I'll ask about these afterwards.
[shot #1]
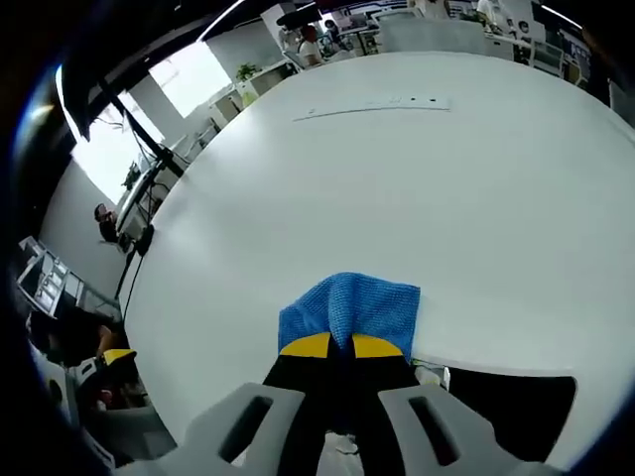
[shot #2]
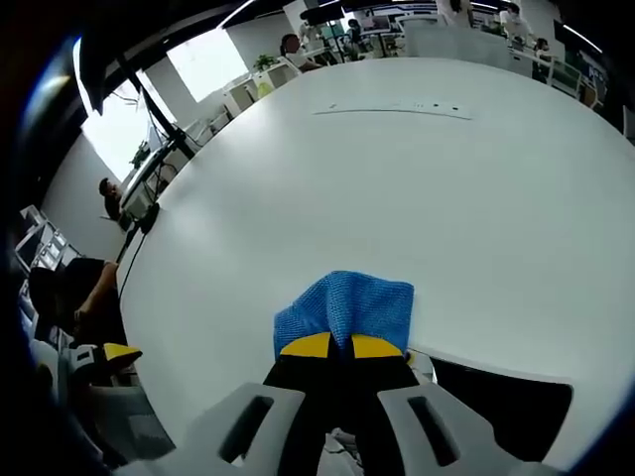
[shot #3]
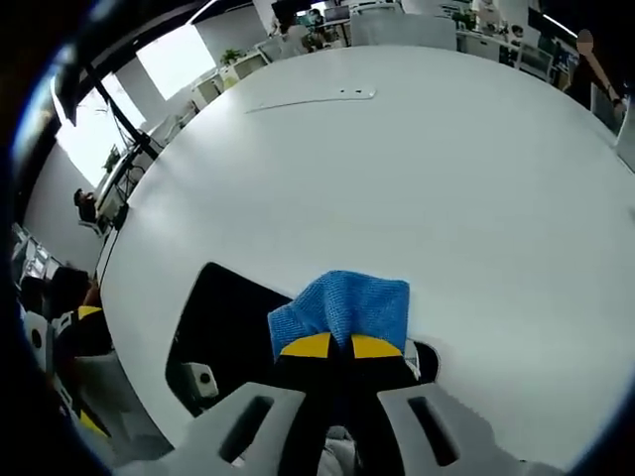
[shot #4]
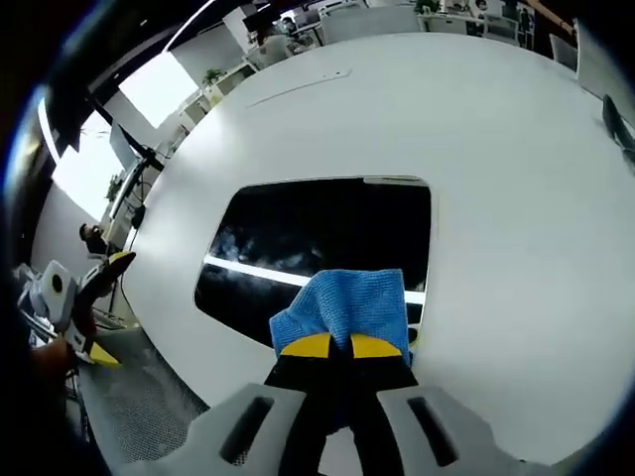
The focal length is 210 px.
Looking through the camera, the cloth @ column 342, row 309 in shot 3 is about 0.104 meters away.
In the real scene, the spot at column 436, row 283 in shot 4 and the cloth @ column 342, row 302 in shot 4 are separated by 0.069 meters, point to point.
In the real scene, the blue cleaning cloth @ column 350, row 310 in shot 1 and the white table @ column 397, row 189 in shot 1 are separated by 0.127 meters, point to point.
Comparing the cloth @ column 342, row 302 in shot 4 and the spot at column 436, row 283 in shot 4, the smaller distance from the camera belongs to the cloth @ column 342, row 302 in shot 4.
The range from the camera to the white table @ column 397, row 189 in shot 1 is 0.184 meters.
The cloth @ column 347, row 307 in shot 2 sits 0.105 meters from the camera.
